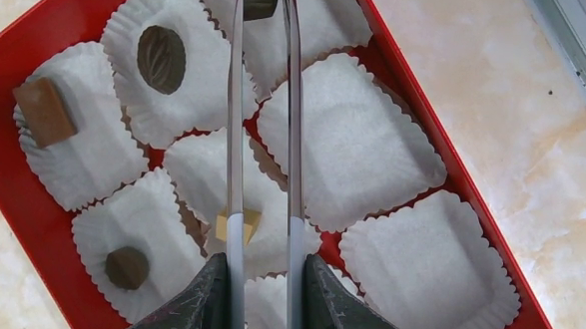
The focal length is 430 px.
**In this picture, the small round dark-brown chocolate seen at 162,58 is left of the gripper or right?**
left

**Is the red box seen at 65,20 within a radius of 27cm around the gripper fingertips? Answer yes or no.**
yes

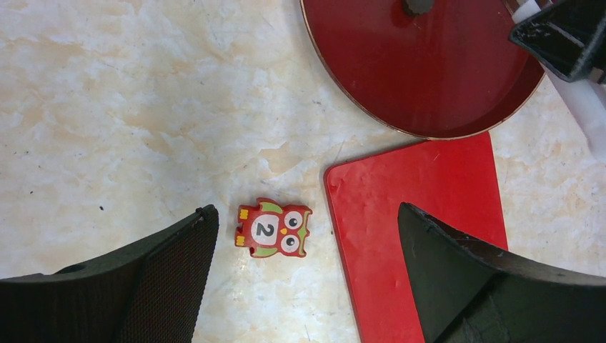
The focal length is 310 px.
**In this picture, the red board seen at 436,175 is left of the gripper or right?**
right

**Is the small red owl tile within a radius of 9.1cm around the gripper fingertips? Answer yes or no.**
no

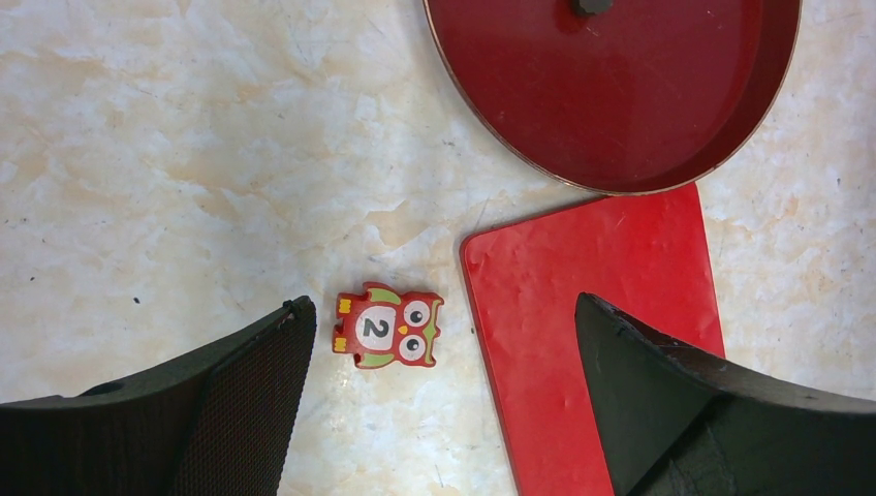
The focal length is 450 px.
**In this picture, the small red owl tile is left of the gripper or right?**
left

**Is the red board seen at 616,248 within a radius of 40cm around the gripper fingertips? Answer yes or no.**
yes

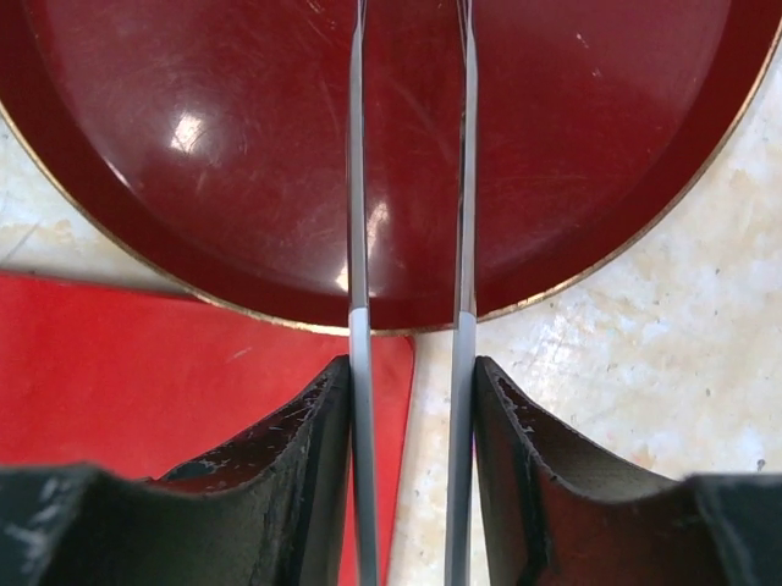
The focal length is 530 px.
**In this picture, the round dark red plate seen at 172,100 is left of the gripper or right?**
left

